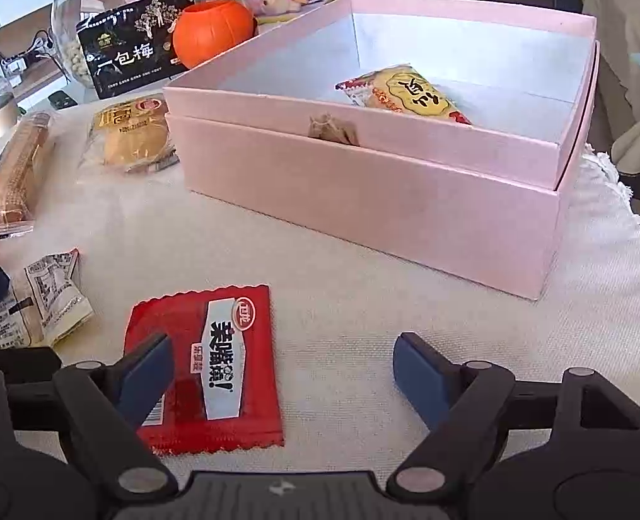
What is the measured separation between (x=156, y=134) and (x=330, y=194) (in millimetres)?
150

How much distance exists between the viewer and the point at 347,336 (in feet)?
0.573

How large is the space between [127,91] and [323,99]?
632 millimetres

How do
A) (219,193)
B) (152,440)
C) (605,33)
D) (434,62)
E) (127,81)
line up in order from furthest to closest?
(605,33)
(127,81)
(434,62)
(219,193)
(152,440)

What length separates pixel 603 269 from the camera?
0.175 metres

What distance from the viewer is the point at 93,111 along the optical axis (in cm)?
41.0

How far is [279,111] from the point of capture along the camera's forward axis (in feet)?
0.620

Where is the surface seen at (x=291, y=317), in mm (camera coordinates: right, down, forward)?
(-11, 23, 185)

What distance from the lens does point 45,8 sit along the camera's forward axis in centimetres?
175.1

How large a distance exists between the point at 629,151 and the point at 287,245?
0.691 m

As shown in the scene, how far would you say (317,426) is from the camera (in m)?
0.148

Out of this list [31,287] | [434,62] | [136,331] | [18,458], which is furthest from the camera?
[434,62]

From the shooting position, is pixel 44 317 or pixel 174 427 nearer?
pixel 174 427

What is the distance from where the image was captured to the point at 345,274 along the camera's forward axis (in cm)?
19.9

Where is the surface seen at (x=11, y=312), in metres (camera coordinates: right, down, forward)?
(-0.153, 0.028, 0.197)

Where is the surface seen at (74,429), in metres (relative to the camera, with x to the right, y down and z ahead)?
(-0.041, 0.030, 0.068)

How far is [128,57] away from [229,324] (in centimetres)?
79.7

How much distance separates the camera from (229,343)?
0.173 meters

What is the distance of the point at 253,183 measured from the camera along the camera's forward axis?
0.226 m

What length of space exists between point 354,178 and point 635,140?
2.239 ft

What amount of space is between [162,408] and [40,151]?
0.274m

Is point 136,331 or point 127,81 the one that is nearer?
point 136,331
